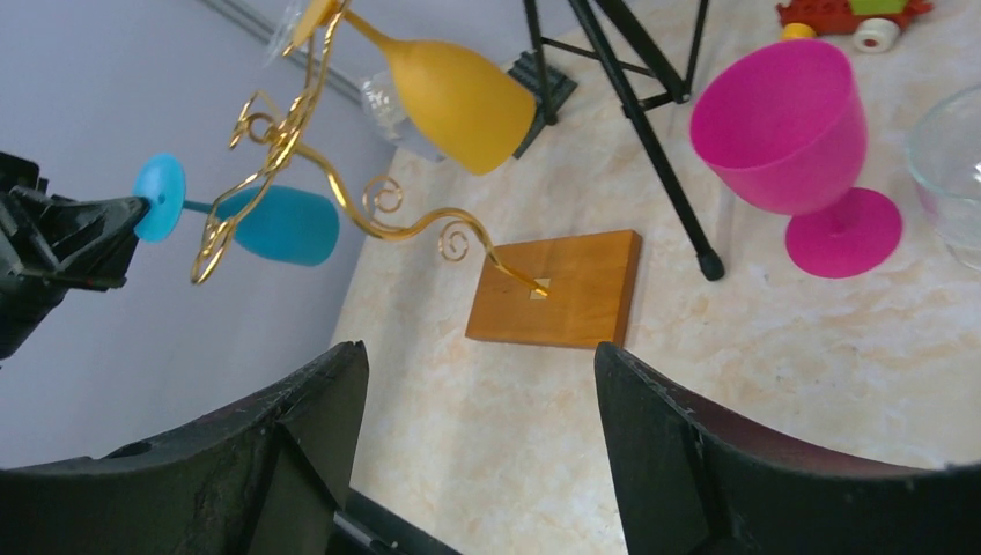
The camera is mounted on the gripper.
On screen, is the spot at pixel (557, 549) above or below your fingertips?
below

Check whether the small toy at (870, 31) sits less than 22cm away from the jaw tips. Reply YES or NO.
NO

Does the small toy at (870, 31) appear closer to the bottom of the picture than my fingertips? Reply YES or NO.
NO

